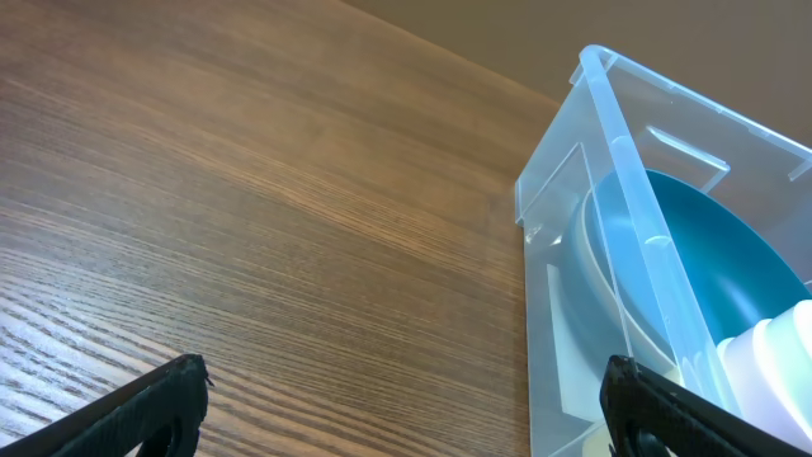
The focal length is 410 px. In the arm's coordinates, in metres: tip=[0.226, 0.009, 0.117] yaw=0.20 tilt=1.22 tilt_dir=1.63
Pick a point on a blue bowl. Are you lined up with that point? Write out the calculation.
Blue bowl: pixel (711, 254)
Going straight down, the gripper lands: below the image
Gap right in the image ≈ 0.311 m
Gap up in the image ≈ 0.184 m
Image right, in the arm's axes = (cos(yaw), sin(yaw)) = (cos(0.20), sin(0.20)) = (0.980, 0.199)
Image up, in the arm's axes = (-sin(yaw), cos(yaw)) = (-0.199, 0.980)
Move = gap right × image right + gap up × image up = 0.311 × (0.980, 0.199) + 0.184 × (-0.199, 0.980) = (0.268, 0.242) m
Goal = tip + move = (0.226, 0.009) + (0.268, 0.242) = (0.494, 0.251) m
Length of the move = √(0.268² + 0.242²) = 0.361 m
Lined up (within 0.02 m)? 0.361 ≥ 0.02, so no
